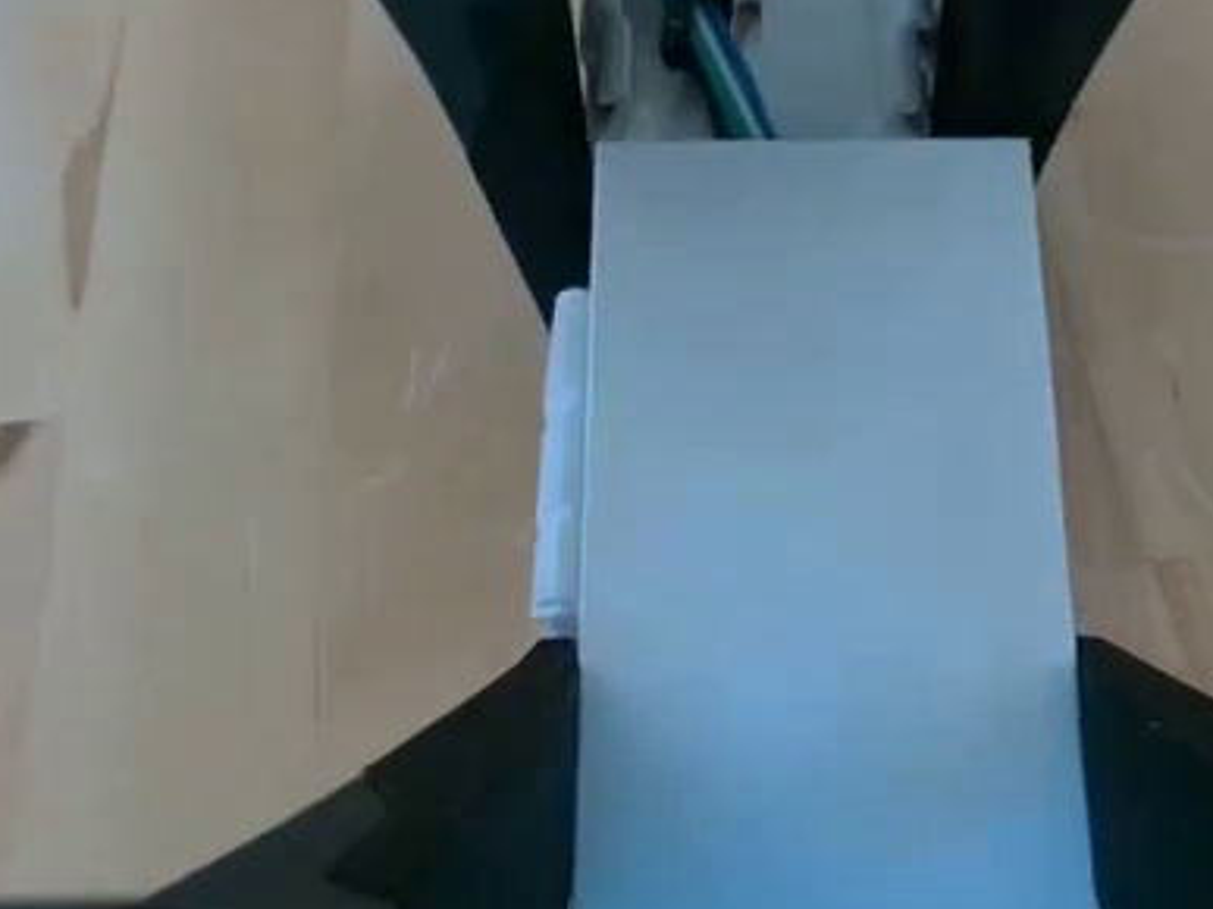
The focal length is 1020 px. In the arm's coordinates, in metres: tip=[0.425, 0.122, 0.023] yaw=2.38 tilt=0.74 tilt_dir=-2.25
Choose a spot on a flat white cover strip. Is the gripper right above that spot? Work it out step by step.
Flat white cover strip: pixel (813, 593)
Going straight down, the gripper lands at: (832, 702)
Offset right in the image ≈ -0.001 m
Offset up in the image ≈ 0.007 m
Image right, in the arm's axes = (cos(yaw), sin(yaw)) = (cos(2.38), sin(2.38)) = (-0.724, 0.690)
Image up, in the arm's axes = (-sin(yaw), cos(yaw)) = (-0.690, -0.724)
Move = offset right × image right + offset up × image up = -0.001 × (-0.724, 0.690) + 0.007 × (-0.690, -0.724) = (-0.004, -0.006) m
Target = tip + move = (0.425, 0.122) + (-0.004, -0.006) = (0.421, 0.116) m
Length of the move = √((-0.004)² + (-0.006)²) = 0.007 m
Lined up (within 0.02 m)? 0.007 < 0.02, so yes
